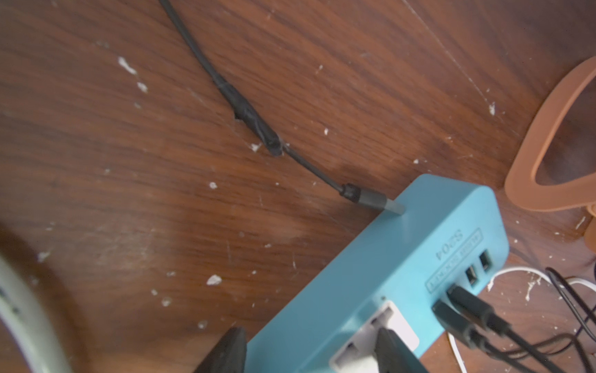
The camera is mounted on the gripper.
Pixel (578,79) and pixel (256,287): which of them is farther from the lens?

pixel (578,79)

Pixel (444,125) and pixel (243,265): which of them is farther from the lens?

pixel (444,125)

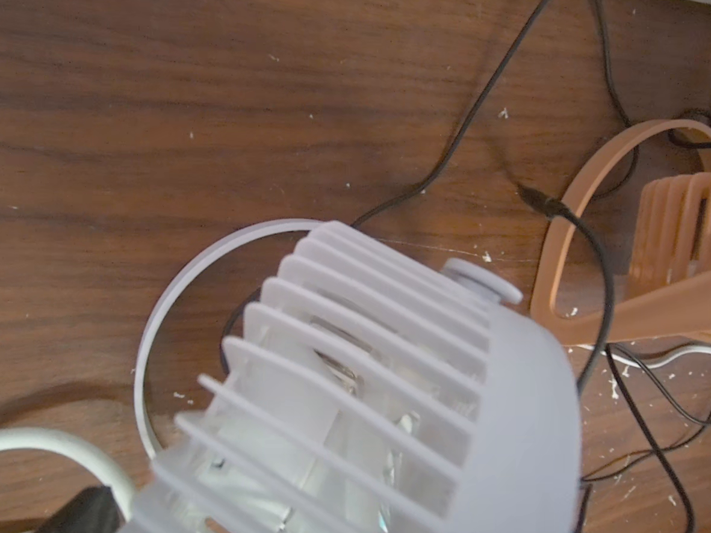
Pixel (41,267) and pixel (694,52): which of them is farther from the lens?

pixel (694,52)

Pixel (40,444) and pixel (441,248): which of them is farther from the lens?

pixel (441,248)

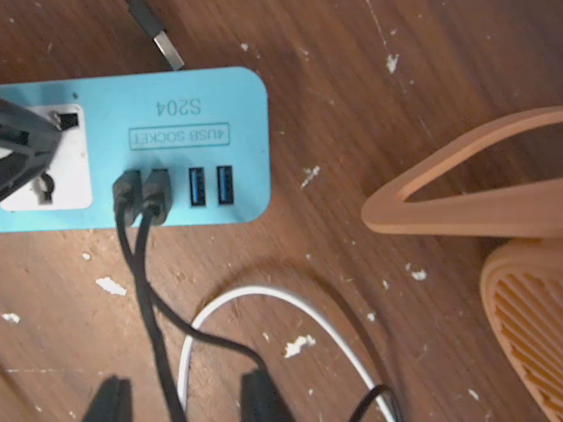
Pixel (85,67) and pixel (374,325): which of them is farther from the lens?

pixel (374,325)

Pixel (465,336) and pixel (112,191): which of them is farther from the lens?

pixel (465,336)

